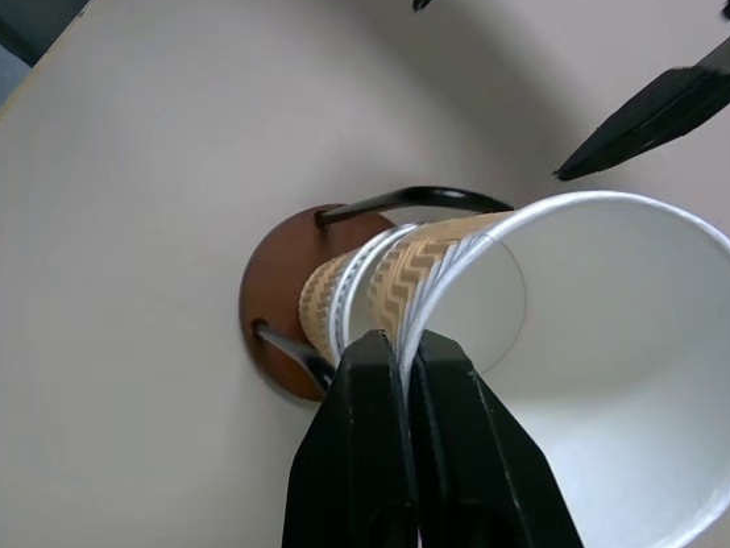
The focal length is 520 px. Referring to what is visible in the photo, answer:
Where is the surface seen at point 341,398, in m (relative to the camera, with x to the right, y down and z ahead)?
(-0.003, 0.017, 0.070)

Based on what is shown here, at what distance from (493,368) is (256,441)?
0.160 meters

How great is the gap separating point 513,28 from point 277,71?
0.548 feet

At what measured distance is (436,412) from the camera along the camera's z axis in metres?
0.069

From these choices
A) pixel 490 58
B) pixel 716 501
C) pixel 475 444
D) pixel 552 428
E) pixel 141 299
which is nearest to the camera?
pixel 475 444

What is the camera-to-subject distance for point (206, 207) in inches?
10.05

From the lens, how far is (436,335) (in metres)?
0.084

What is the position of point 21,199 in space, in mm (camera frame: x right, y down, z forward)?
(-156, -34, 227)

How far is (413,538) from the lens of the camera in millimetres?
61

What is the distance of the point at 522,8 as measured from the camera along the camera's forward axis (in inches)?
13.49

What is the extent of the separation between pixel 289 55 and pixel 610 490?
0.820 ft

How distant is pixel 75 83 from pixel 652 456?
265mm

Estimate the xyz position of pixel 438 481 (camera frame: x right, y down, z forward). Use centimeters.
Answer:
(0.9, 2.5, 6.3)

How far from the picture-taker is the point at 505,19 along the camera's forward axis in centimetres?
33.7

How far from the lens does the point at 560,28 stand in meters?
0.355

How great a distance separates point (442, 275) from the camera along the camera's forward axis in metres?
0.083

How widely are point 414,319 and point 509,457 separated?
0.026m

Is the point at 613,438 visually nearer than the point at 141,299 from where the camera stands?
Yes

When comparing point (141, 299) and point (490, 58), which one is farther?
point (490, 58)

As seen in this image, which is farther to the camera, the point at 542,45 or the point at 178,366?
the point at 542,45

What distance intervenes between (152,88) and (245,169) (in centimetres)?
5.9

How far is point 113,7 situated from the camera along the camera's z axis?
0.243 m

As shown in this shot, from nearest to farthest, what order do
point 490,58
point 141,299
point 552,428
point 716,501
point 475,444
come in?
1. point 475,444
2. point 716,501
3. point 552,428
4. point 141,299
5. point 490,58
